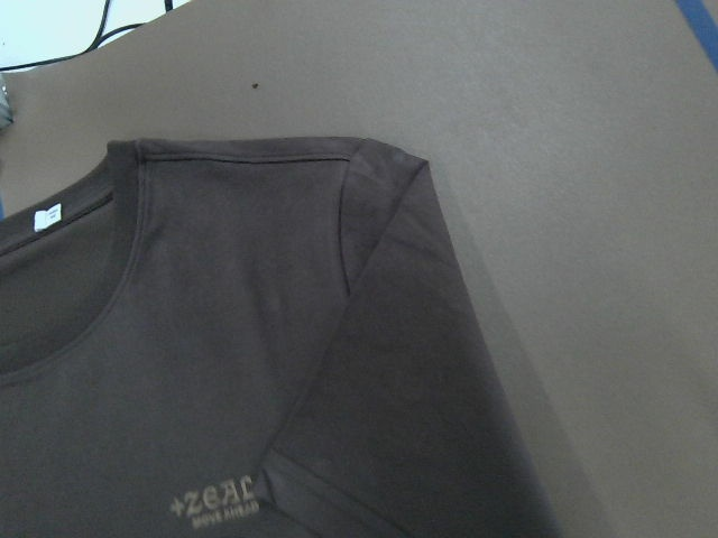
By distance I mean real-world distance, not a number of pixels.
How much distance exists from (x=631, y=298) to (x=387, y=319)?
0.356 ft

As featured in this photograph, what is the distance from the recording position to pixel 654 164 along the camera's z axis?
23.6cm

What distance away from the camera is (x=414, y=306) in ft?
0.82

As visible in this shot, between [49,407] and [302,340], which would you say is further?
[49,407]

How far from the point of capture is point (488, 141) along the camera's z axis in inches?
10.16

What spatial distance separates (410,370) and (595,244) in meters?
0.10

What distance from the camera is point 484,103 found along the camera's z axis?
263 mm

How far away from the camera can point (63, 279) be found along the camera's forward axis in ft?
0.99

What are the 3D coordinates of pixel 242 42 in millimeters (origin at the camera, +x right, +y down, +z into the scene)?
(-70, -134, 309)

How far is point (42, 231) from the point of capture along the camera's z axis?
12.34 inches

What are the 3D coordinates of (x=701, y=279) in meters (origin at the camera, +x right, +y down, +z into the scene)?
(0.146, 0.005, 0.221)

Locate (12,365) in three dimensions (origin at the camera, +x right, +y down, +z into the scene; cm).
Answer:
(-20.1, 5.7, 29.9)

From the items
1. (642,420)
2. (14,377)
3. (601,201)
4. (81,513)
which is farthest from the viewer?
(14,377)

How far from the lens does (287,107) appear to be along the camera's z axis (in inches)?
11.49

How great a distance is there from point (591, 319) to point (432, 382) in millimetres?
76

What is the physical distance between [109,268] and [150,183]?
2.14 inches

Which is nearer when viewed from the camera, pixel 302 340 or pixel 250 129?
pixel 302 340

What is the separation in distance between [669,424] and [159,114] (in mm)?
309

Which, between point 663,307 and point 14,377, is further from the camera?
point 14,377

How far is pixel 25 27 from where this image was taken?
0.51 meters

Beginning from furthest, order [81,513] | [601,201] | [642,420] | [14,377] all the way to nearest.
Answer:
[14,377], [81,513], [601,201], [642,420]

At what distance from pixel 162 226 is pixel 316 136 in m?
0.10

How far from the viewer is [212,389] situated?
26.5 centimetres
